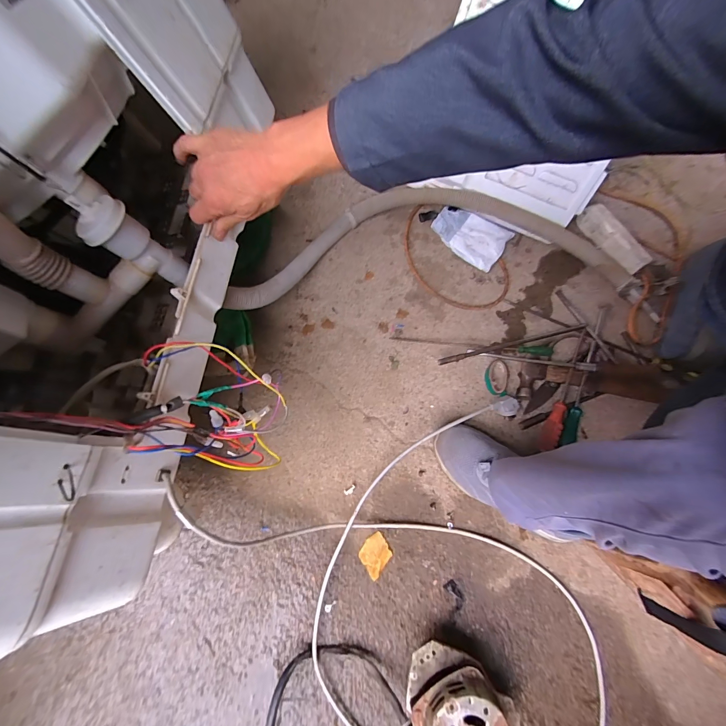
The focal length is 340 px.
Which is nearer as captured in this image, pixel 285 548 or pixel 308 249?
pixel 285 548

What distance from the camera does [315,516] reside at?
590 mm

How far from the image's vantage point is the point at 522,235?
728 mm

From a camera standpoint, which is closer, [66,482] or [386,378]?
[66,482]

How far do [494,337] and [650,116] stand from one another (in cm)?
48.5

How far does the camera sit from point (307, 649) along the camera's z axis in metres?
0.531

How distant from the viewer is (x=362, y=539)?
22.81 inches

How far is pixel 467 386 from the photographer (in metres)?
0.654

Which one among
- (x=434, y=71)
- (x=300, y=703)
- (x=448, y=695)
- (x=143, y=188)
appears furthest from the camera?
(x=143, y=188)

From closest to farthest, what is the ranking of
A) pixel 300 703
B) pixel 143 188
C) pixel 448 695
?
pixel 448 695, pixel 300 703, pixel 143 188

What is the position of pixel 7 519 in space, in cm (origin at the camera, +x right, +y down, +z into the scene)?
(-26.1, 11.5, 25.3)

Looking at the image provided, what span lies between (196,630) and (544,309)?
2.717ft

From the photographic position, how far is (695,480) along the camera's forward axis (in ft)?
0.715

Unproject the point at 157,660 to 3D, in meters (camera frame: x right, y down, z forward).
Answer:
(-0.310, 0.449, 0.520)

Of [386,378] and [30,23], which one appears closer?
[30,23]

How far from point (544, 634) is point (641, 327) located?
583mm

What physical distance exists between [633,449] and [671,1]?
27.3cm

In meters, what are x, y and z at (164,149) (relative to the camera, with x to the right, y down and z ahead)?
(-0.390, -0.419, 0.676)

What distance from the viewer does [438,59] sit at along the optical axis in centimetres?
26.2

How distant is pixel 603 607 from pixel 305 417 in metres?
0.572

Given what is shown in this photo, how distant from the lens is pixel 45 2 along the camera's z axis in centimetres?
27.7

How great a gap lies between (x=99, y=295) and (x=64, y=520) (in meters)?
0.241

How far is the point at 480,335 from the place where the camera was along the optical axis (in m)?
0.679
